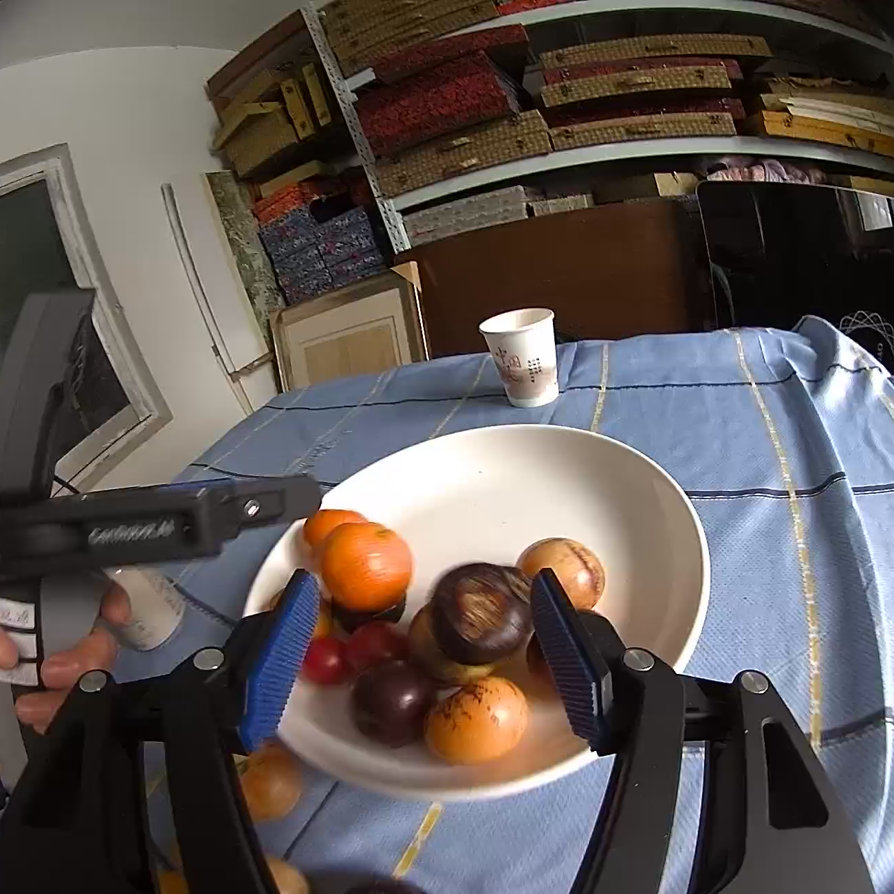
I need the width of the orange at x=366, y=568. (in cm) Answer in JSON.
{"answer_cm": 4.6}
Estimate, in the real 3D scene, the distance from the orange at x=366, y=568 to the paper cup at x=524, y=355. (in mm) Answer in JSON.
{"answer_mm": 266}
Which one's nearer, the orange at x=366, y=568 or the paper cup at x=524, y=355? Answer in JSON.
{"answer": "orange"}
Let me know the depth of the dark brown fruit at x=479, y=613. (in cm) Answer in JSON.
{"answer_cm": 15.4}
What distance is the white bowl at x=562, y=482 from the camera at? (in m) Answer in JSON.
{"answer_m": 0.277}
